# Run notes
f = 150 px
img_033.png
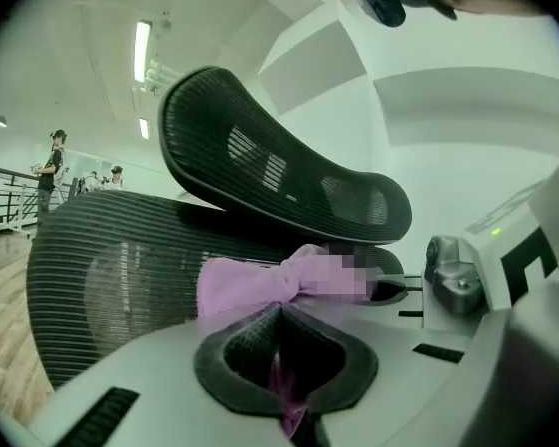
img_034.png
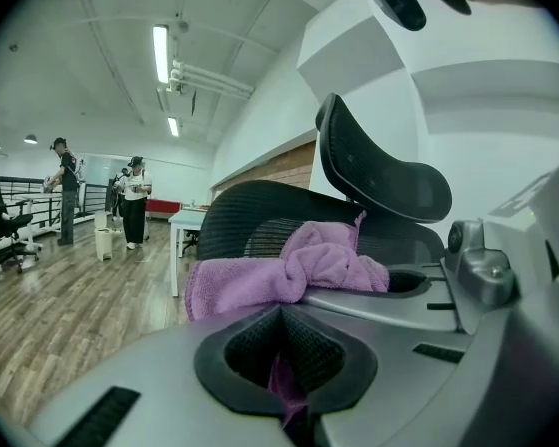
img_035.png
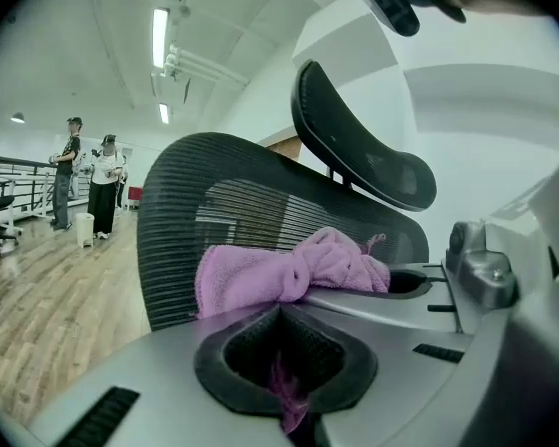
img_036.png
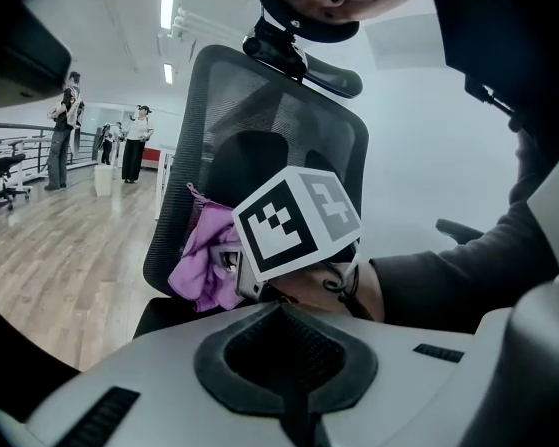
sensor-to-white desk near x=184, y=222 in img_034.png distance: 118 cm.
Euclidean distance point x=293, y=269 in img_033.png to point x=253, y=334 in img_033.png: 6 cm.
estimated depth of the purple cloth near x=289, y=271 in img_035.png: 11 cm.
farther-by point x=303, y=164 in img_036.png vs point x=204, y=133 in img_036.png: 11 cm.
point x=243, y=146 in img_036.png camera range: 25 cm.
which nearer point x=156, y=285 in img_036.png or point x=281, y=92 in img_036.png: Point x=156, y=285 in img_036.png.
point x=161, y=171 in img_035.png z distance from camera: 9 cm.
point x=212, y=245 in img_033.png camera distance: 12 cm.
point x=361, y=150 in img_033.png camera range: 33 cm.
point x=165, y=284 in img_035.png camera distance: 9 cm.
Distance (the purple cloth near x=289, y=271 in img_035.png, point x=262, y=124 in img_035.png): 135 cm.
